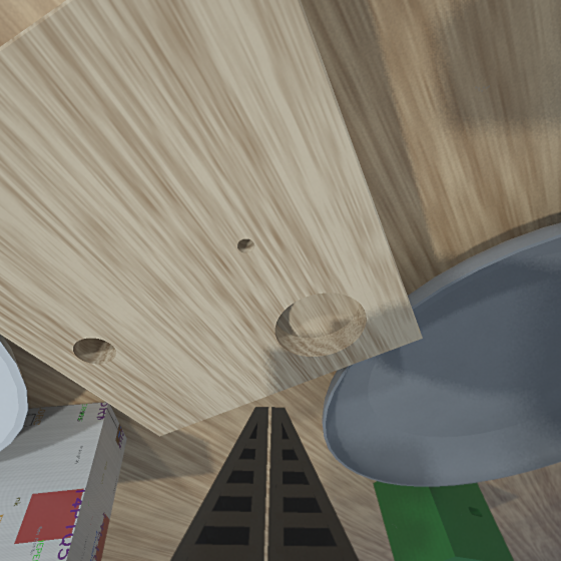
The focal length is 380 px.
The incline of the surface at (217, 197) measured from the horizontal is 0°.
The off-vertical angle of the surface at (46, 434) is 0°.
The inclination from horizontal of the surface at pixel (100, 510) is 90°.
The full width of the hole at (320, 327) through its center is 3 centimeters.
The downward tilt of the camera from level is 49°.
